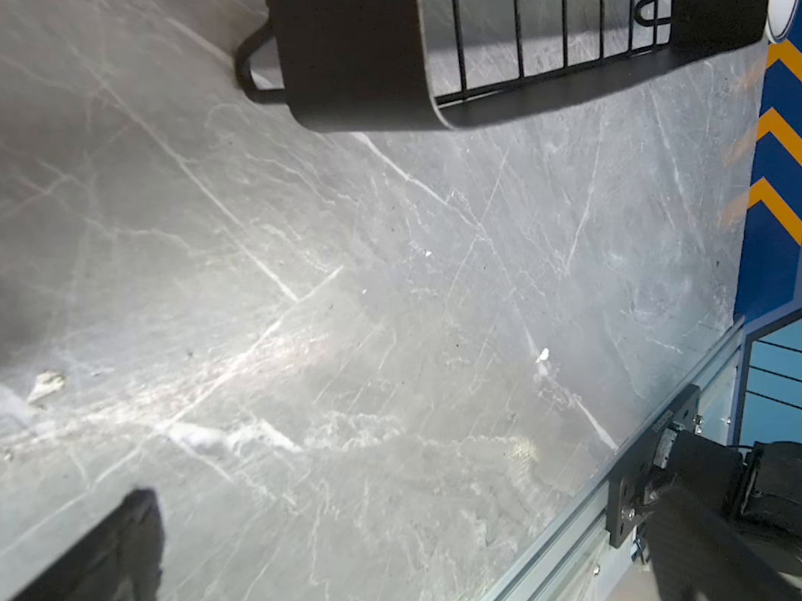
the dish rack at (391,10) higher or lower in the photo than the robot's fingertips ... higher
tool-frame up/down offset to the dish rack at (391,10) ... 8.0cm up
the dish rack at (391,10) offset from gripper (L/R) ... 0.2cm to the left
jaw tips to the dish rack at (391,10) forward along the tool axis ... 3.9cm
